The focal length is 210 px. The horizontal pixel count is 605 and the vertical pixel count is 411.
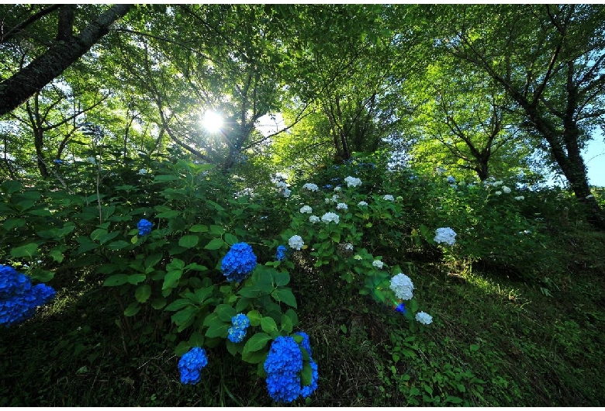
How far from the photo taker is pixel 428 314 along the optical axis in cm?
193

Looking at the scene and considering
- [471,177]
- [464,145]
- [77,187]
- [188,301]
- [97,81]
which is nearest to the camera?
[188,301]

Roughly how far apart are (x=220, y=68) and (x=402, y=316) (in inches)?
227

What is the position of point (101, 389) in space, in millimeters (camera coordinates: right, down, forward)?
(-1259, 1157, 1312)

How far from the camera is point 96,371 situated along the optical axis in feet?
4.58

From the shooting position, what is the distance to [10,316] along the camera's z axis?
3.37 ft

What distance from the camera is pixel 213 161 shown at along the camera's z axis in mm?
6027

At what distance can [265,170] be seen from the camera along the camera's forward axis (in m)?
5.78

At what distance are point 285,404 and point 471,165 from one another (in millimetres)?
14487

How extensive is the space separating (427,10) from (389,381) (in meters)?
7.69

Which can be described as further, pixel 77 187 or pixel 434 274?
pixel 434 274

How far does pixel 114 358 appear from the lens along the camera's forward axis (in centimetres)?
148

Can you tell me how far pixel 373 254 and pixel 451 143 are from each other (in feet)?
40.0

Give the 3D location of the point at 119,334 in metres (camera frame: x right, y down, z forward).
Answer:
(-1.41, 1.00, 1.62)

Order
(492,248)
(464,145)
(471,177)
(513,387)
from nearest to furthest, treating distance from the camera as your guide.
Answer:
1. (513,387)
2. (492,248)
3. (471,177)
4. (464,145)

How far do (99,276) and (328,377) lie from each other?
2414 millimetres

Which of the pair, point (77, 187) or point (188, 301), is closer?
point (188, 301)

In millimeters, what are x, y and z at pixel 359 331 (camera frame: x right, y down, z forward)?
(474, 1048, 1737)

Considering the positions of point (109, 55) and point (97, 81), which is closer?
point (109, 55)

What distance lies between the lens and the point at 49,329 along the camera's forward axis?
1687 millimetres

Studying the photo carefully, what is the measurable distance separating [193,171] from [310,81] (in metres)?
3.24

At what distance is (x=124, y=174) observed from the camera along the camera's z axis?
2.17 metres

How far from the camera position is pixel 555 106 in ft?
20.7
